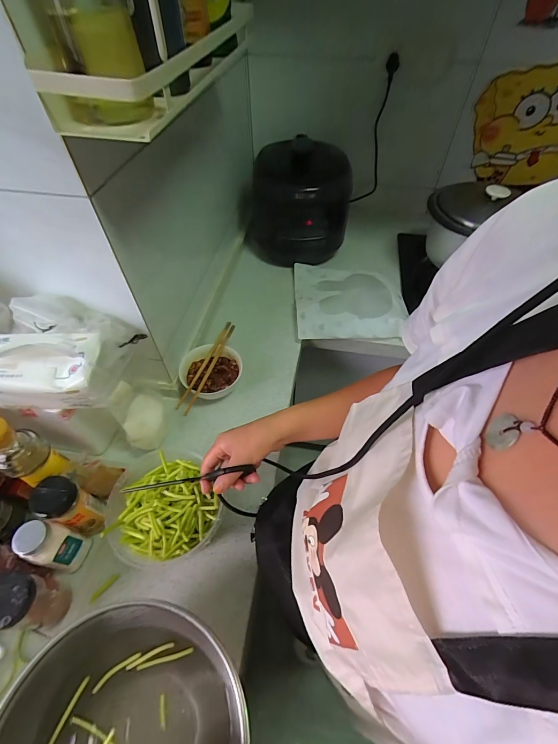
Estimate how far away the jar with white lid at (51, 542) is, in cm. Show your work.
Opposite edges: (15, 531), (83, 561)
True span ≈ 10.8 cm
Span in pixels = √((83 - 15)² + (561 - 531)²) = 74 px
Focal length ≈ 330 px
Distance from the camera = focal length · true span / span in pixels = 330 · 10.8 / 74 = 48.2 cm
